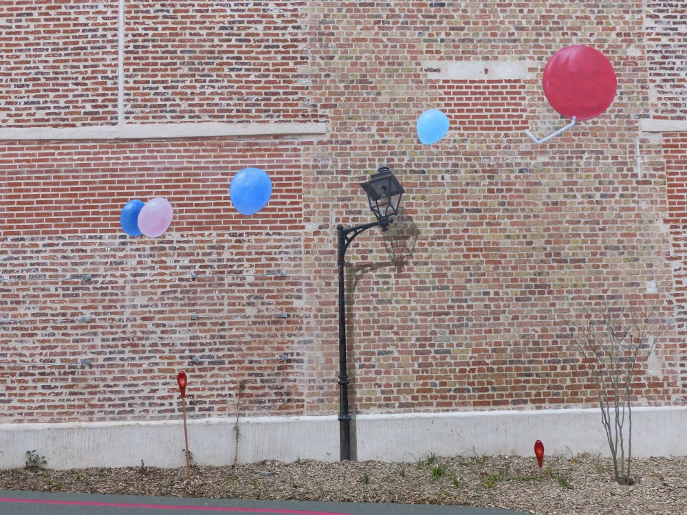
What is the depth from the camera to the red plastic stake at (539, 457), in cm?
588.7
